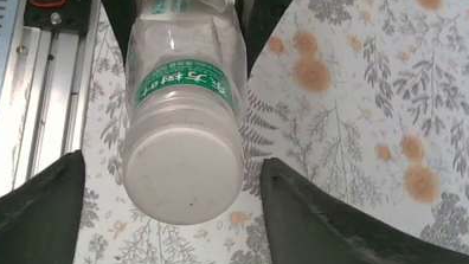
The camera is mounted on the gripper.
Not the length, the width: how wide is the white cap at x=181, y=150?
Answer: 3.8 cm.
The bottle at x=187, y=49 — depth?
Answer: 19.4 cm.
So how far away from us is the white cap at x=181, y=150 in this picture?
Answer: 14.6 cm.
